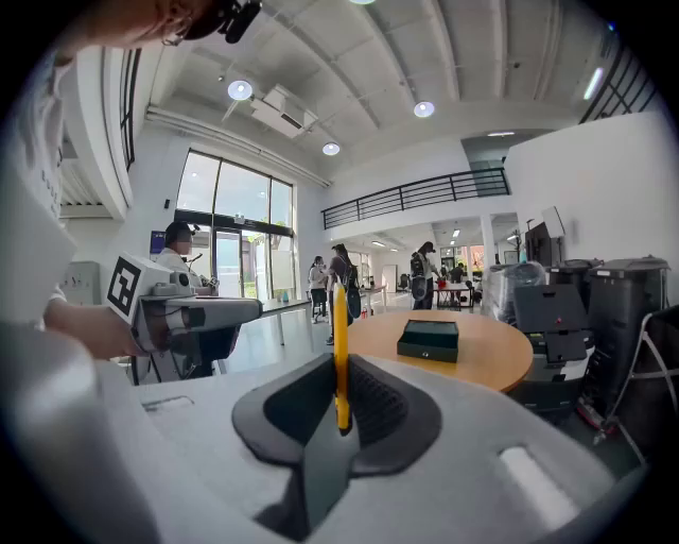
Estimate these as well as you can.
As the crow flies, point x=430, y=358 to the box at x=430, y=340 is 0.3 feet.
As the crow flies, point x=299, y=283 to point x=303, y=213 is 7.7 feet.
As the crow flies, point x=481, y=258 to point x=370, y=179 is 21.0 feet.
